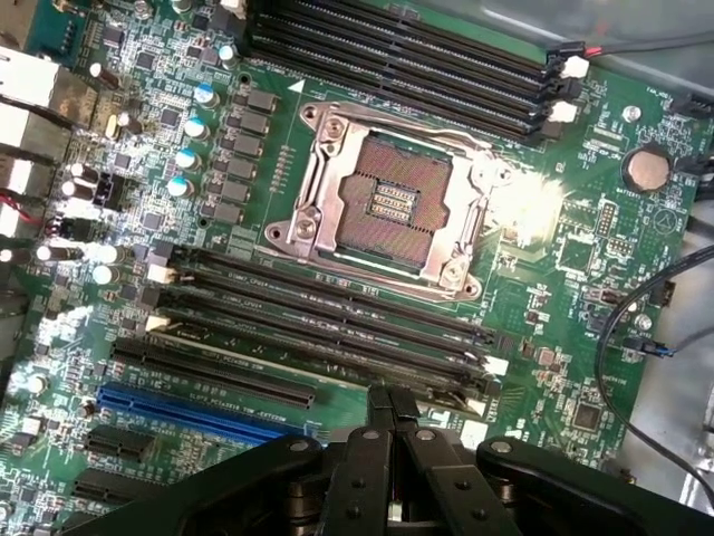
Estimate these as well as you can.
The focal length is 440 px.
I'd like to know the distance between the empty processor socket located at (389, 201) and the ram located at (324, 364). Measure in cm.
Best guess: 8.0 centimeters.

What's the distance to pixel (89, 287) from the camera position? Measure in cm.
Roughly 19.4 centimeters from the viewpoint.

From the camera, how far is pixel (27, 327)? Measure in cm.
Somewhere near 19.2 centimeters.

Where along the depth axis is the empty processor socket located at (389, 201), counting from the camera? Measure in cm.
20.2 centimeters from the camera.

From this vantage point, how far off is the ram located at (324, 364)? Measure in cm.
Estimated at 19.9 centimeters.

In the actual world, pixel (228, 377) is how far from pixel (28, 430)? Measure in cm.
Roughly 9.2 centimeters.

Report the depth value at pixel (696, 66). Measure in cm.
It's 18.9 centimeters away.

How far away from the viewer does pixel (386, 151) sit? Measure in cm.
I'd estimate 19.9 centimeters.

